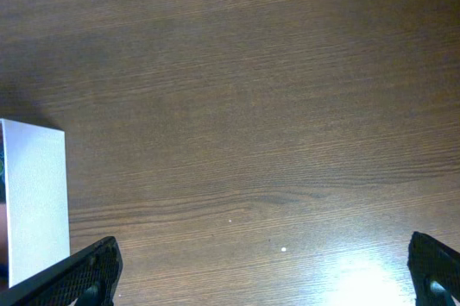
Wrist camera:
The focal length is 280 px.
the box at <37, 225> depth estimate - 12.0 inches
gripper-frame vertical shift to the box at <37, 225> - 5.1 inches down
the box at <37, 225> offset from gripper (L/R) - 9.4 inches left
